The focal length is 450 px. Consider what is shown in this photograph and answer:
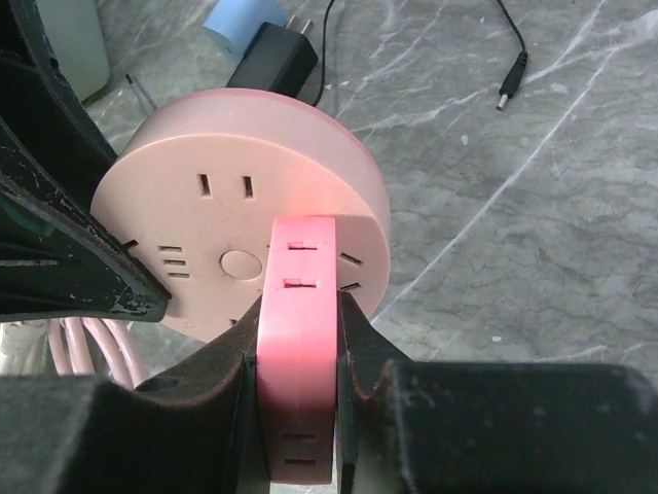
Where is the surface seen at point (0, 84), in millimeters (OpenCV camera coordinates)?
(-99, -49, 132)

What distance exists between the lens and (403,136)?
0.258 meters

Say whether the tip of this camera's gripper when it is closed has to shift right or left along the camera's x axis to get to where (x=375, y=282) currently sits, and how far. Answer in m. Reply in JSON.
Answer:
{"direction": "right", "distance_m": 0.021}

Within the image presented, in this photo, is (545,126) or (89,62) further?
(89,62)

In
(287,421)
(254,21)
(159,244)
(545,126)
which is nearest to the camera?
(287,421)

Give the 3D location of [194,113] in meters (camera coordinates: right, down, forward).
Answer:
(-0.038, -0.037, 0.124)

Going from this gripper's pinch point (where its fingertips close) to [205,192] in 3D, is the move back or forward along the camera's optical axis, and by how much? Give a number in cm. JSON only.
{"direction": "back", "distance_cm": 1.8}

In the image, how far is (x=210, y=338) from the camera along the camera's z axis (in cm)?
17.7

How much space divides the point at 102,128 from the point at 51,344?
163 millimetres

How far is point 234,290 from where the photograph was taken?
0.514 feet

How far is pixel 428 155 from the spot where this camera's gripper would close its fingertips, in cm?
13.8

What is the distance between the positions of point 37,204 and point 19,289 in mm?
39

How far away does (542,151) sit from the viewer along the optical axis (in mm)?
231

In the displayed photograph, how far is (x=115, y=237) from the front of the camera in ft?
0.474

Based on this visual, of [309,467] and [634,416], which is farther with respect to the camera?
[309,467]

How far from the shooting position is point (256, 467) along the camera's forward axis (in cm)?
10.3

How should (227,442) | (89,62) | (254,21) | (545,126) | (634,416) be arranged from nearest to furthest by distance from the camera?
(634,416) < (227,442) < (545,126) < (254,21) < (89,62)

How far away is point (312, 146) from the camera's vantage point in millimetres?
124

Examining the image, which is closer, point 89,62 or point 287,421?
point 287,421

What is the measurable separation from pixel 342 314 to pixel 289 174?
0.135 feet

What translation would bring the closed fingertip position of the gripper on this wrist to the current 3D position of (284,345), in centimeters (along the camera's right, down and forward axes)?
(-0.3, 0.3, -5.6)

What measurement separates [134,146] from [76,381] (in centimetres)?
10.5

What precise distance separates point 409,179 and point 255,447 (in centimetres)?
18.3

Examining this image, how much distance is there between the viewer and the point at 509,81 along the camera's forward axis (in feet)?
0.784

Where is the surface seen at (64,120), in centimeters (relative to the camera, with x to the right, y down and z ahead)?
(-8.7, -4.1, 14.5)

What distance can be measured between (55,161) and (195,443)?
0.432 feet

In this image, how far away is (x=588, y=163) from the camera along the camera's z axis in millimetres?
223
